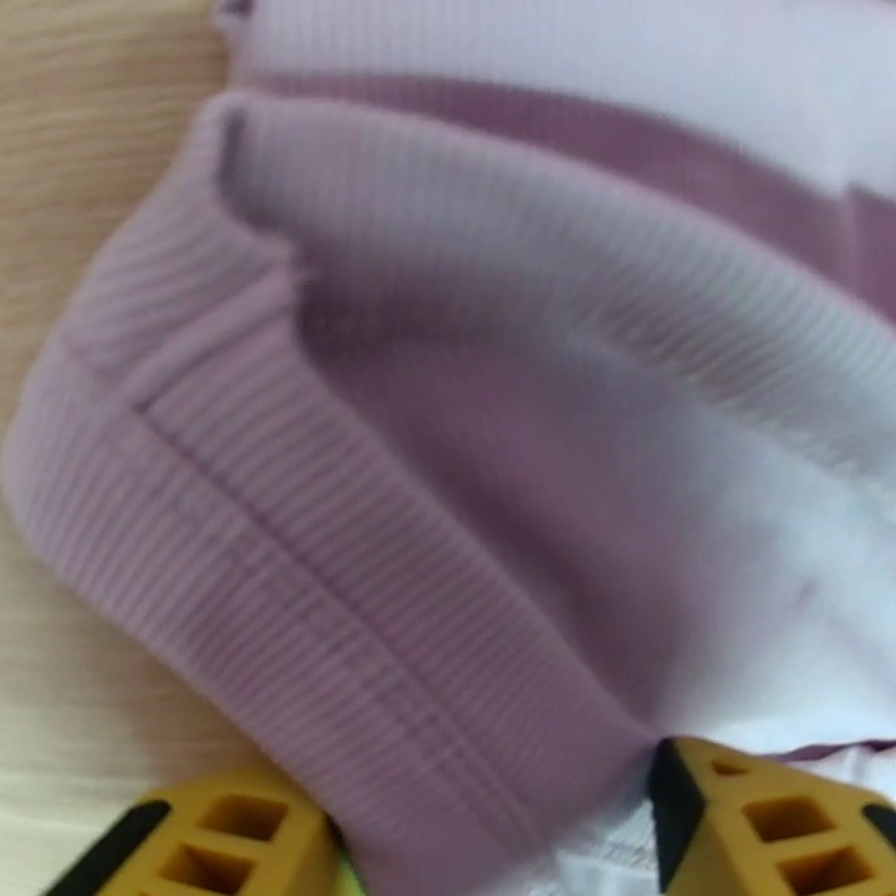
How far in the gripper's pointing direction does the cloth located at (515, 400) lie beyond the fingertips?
1.1 centimetres
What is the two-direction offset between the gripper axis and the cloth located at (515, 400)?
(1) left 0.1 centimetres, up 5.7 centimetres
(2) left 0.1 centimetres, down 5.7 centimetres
(1) left 0.1 centimetres, up 5.7 centimetres
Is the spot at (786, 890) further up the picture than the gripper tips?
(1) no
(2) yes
(1) no
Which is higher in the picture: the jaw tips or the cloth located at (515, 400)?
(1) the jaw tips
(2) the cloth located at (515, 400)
(2) the cloth located at (515, 400)
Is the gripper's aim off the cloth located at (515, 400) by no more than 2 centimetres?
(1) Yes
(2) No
(2) No
